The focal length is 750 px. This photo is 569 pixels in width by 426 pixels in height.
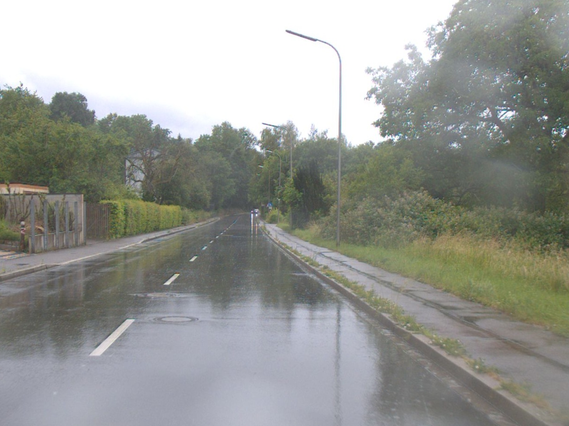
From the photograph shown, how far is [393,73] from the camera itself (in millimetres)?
41371

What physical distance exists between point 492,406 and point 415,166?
3112cm

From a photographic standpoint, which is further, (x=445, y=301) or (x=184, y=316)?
(x=445, y=301)

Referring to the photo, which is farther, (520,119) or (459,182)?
(459,182)

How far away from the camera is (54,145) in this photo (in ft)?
152

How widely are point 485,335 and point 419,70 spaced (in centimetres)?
3329

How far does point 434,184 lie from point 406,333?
29.9 m

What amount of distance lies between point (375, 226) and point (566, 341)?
2186 cm

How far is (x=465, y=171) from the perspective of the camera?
38.8m

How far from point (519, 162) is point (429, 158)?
427cm

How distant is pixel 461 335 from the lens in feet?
29.7

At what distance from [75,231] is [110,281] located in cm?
974

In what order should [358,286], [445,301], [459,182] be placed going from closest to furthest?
[445,301], [358,286], [459,182]

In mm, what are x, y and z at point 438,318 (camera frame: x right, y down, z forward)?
(2134, 1404, 10569)

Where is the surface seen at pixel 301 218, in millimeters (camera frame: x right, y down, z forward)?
(1369, 418, 60769)

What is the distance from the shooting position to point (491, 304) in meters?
12.1

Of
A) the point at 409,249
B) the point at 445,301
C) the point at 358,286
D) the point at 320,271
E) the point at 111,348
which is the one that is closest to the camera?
the point at 111,348

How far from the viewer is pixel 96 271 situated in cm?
4388

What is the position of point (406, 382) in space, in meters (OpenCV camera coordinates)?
(1.15, 1.54, 7.17)

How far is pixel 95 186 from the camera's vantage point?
4447 cm

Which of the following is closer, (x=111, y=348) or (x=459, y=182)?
(x=111, y=348)

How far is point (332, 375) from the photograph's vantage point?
24.4 ft

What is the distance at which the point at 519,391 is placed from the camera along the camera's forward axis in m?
6.35
